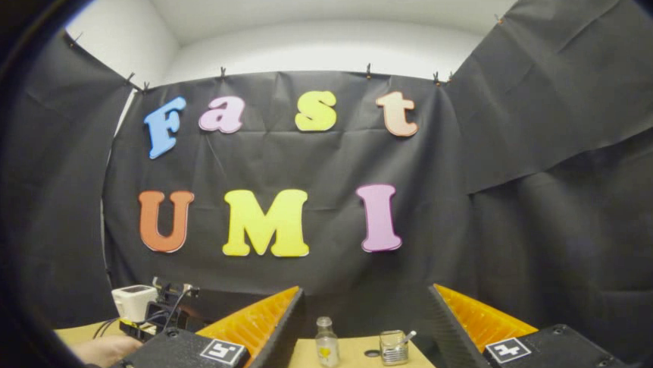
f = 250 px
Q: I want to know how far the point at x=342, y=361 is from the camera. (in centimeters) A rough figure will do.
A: 54 centimeters.
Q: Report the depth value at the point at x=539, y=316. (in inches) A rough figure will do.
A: 17 inches.
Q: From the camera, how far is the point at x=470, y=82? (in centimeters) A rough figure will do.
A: 92 centimeters.
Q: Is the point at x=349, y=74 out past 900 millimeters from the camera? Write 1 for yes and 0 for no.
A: 1
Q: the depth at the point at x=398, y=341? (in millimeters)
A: 529 millimeters.
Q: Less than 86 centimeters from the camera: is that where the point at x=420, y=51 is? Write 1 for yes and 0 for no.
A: 0
